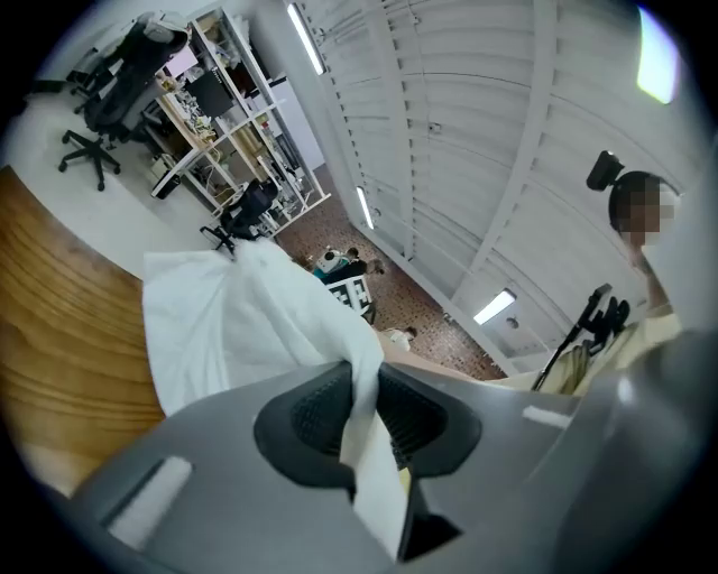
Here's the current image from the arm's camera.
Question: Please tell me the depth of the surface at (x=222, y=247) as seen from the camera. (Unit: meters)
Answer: 1.85 m.

